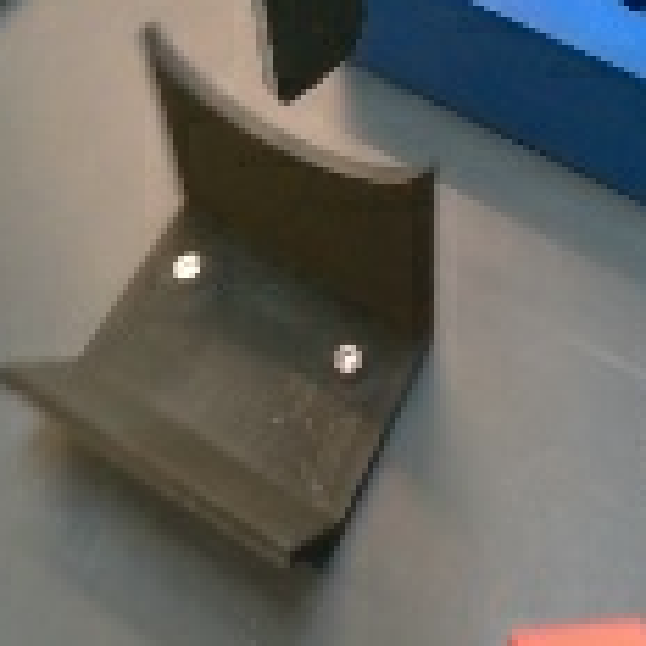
Please verify whether the lens is less than 20 inches from the spot at pixel 192,481. (Y/N) -> Y
Judge whether the spot at pixel 47,609 lies more than 20 inches away from the camera. (Y/N) -> N
Camera distance of the spot at pixel 169,548? -> 12.6 inches
What's the depth to the spot at pixel 565,52? -> 14.0 inches
How far does the spot at pixel 559,548 lie from the point of view of this shot? -> 11.9 inches
Along the viewing direction, how far away is the spot at pixel 130,615? -> 12.2 inches
